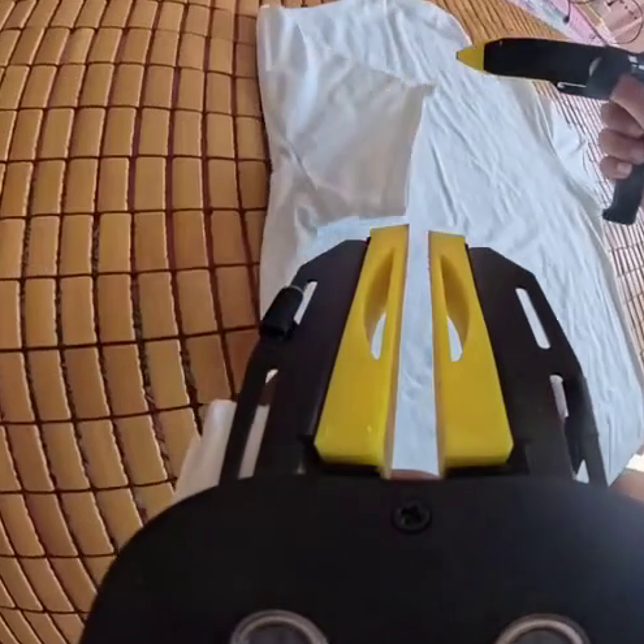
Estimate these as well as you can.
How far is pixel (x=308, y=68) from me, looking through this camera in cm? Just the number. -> 26.6
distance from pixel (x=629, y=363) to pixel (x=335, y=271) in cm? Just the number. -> 46.1
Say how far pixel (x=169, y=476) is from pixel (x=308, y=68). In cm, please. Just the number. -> 31.4
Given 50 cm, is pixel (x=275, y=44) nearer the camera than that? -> Yes
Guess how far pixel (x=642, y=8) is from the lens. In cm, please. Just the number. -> 71.9
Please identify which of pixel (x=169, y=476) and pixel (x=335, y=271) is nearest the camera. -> pixel (x=335, y=271)
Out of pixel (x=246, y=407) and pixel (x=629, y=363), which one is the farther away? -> pixel (x=629, y=363)
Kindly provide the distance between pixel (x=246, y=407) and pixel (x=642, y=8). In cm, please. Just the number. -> 195.9
